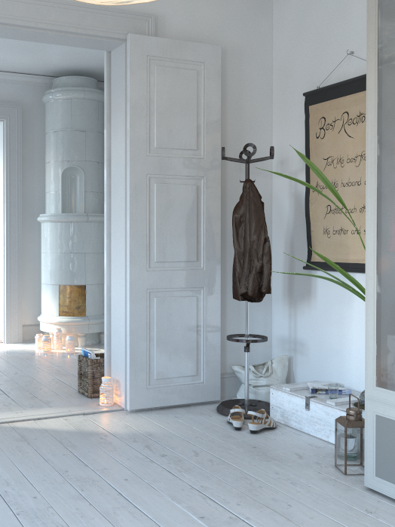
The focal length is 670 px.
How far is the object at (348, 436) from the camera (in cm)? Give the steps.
Endpoints: (350, 406), (349, 474)
Actual size ~ 31.8 cm
Size in the image = sqrt((350 - 349)**2 + (474 - 406)**2) = 68 px
Depth = focal length * actual size / size in the image = 670 * 31.8 / 68 = 313.3 cm
